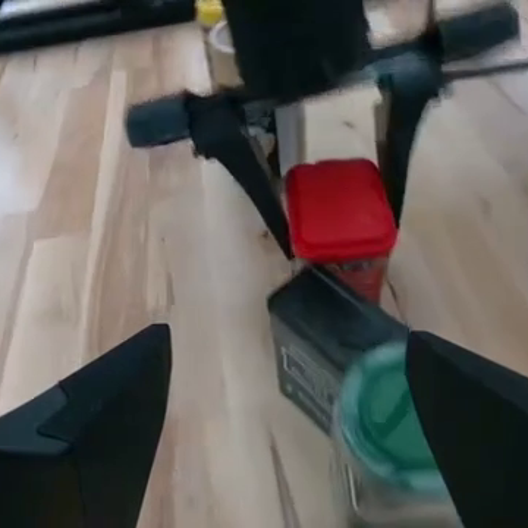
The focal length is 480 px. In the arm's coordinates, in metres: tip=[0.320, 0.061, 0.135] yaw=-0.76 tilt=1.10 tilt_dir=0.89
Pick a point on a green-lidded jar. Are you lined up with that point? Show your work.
Green-lidded jar: pixel (386, 474)
Going straight down, the gripper lands at: (317, 519)
Gap right in the image: about 0.021 m
Gap up in the image: about -0.016 m, ignoring height (the point only appears above the landing spot because of the viewpoint)
Image right, in the arm's axes = (cos(yaw), sin(yaw)) = (cos(-0.76), sin(-0.76)) = (0.725, -0.689)
Image up, in the arm's axes = (-sin(yaw), cos(yaw)) = (0.689, 0.725)
Move = gap right * image right + gap up * image up = 0.021 * (0.725, -0.689) + (-0.016) * (0.689, 0.725) = (0.004, -0.026) m
New position = tip + move = (0.320, 0.061) + (0.004, -0.026) = (0.324, 0.035) m
Distance to move = sqrt(0.004^2 + (-0.026)^2) = 0.026 m
Lined up (within 0.02 m)? 0.026 >= 0.02, so no
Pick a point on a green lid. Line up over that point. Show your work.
Green lid: pixel (380, 426)
Going straight down, the gripper lands at: (317, 519)
Gap right in the image: about 0.021 m
Gap up in the image: about -0.003 m
Image right, in the arm's axes = (cos(yaw), sin(yaw)) = (cos(-0.76), sin(-0.76)) = (0.725, -0.689)
Image up, in the arm's axes = (-sin(yaw), cos(yaw)) = (0.689, 0.725)
Move = gap right * image right + gap up * image up = 0.021 * (0.725, -0.689) + (-0.003) * (0.689, 0.725) = (0.013, -0.017) m
New position = tip + move = (0.320, 0.061) + (0.013, -0.017) = (0.333, 0.044) m
Distance to move = sqrt(0.013^2 + (-0.017)^2) = 0.021 m
Lined up already (within 0.02 m)? 0.021 >= 0.02, so no
